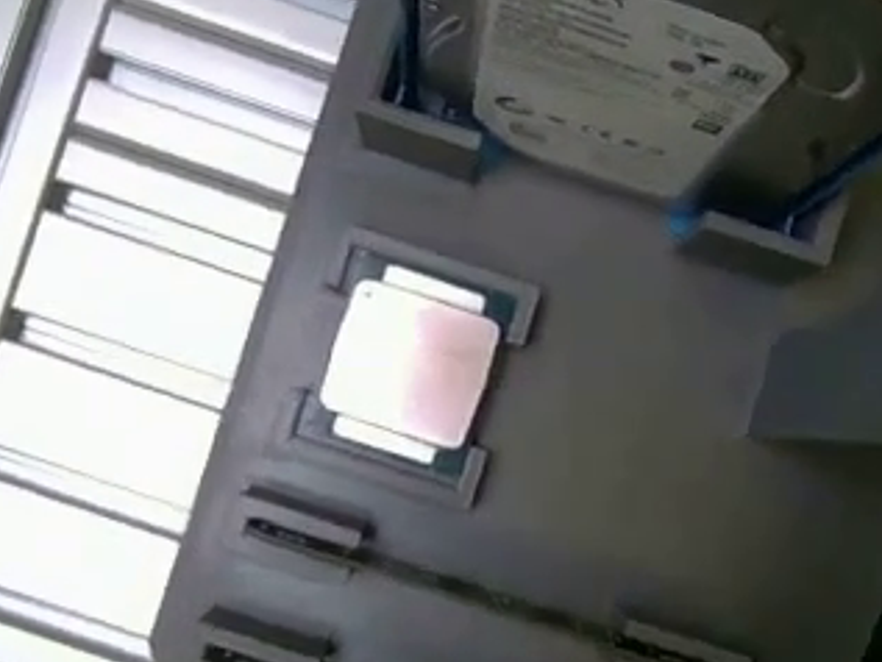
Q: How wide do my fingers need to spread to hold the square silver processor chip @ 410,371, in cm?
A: 4.2
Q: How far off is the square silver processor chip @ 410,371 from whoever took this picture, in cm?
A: 30.0
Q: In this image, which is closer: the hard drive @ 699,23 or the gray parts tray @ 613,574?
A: hard drive
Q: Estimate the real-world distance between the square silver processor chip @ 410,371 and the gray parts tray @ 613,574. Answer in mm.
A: 82
